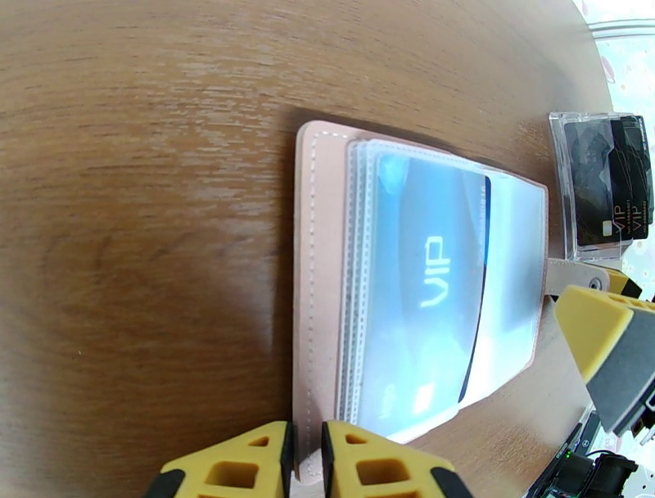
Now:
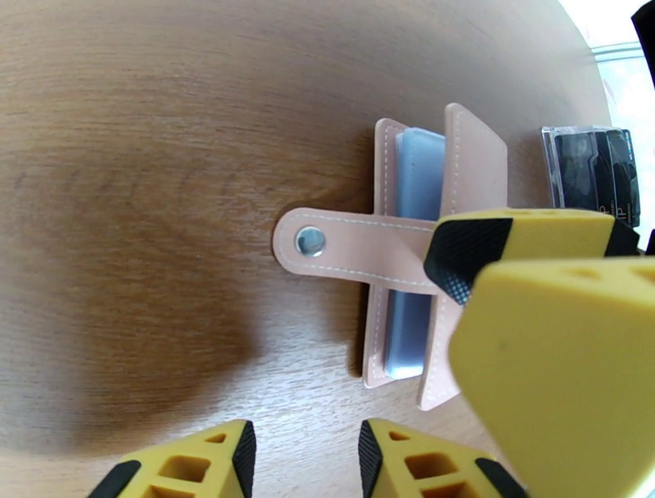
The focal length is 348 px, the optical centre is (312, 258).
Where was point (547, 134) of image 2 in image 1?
[555, 121]
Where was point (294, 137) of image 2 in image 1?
[195, 165]
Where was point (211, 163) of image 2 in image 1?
[77, 225]
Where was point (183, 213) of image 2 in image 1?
[53, 300]
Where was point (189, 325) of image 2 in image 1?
[92, 431]
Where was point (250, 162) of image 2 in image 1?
[130, 216]
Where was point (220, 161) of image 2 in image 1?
[89, 221]
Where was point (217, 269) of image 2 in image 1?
[108, 368]
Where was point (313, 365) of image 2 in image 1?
hidden
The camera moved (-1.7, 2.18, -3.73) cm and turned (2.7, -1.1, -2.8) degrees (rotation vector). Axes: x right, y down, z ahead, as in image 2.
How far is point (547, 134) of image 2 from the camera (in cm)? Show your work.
Match in image 1: (555, 121)
Lens distortion: too large to triangulate
Depth: about 20.1 cm
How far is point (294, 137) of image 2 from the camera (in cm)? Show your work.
Match in image 1: (195, 165)
Lens distortion: too large to triangulate
Depth: about 10.8 cm
